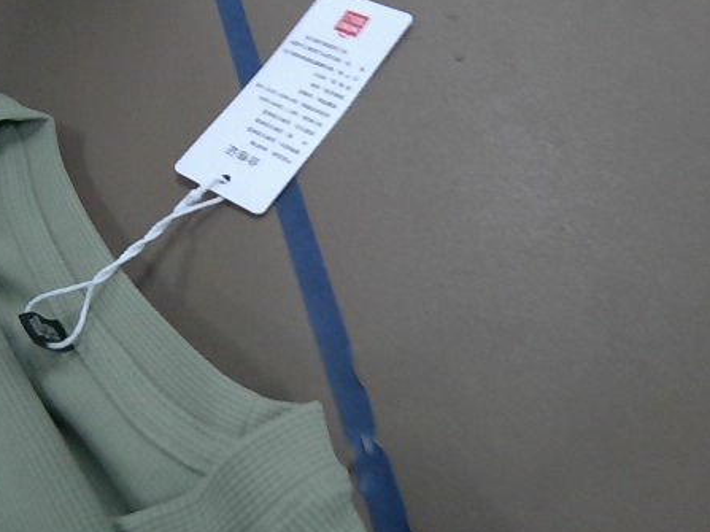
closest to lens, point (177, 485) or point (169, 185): Point (177, 485)
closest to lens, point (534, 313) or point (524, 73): Point (534, 313)
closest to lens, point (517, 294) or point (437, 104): Point (517, 294)
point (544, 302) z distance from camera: 22.2 centimeters
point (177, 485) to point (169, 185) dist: 11.1 centimeters
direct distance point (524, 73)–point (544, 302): 8.9 centimeters
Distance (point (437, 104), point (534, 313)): 8.6 centimeters
